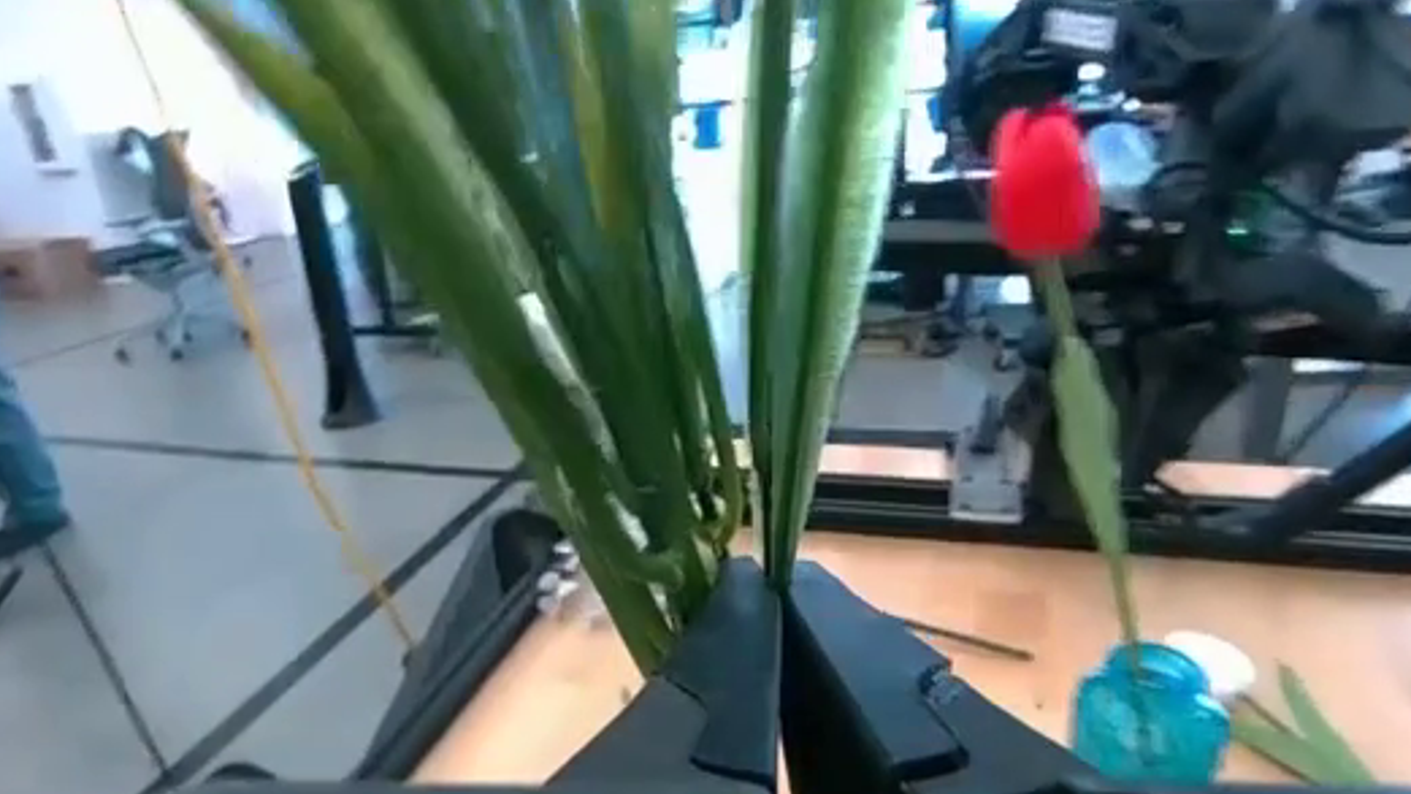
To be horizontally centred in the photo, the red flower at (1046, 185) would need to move left.
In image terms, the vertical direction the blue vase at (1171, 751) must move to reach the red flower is up.
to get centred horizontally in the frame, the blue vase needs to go left.
